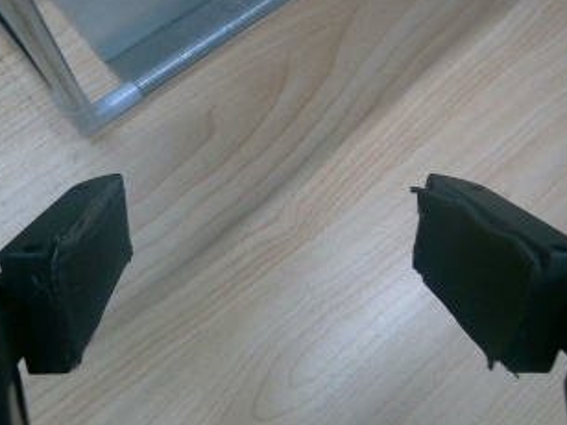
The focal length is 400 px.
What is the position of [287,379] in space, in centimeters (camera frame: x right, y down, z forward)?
(0.1, 7.7, 18.5)

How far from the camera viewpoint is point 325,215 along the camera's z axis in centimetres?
20.6

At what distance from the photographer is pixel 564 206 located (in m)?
0.232

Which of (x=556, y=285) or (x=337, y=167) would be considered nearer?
(x=556, y=285)

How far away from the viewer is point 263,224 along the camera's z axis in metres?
0.199

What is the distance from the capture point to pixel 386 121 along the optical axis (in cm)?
22.4

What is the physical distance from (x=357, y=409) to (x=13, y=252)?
0.168m

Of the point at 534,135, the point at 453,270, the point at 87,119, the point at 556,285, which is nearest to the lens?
the point at 556,285

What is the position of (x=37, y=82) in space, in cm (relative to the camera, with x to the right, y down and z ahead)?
(-12.6, -6.7, 19.3)

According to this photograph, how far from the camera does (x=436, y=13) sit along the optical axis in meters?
0.247

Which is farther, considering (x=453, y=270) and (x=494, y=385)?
(x=494, y=385)

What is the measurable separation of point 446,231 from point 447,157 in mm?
146

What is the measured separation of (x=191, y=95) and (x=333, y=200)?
0.303ft

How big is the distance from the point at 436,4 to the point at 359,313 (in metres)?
0.190

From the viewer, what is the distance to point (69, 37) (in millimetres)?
201

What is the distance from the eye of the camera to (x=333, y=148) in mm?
215

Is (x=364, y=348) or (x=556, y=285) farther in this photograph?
(x=364, y=348)

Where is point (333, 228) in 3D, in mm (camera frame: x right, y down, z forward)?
(24, 8, 205)

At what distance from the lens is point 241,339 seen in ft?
0.606

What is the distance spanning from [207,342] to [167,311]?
0.077 ft

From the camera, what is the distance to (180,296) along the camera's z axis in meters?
0.184

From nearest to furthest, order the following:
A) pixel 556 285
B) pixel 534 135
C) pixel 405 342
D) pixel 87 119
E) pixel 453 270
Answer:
1. pixel 556 285
2. pixel 453 270
3. pixel 87 119
4. pixel 405 342
5. pixel 534 135

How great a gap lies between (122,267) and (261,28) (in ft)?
0.567
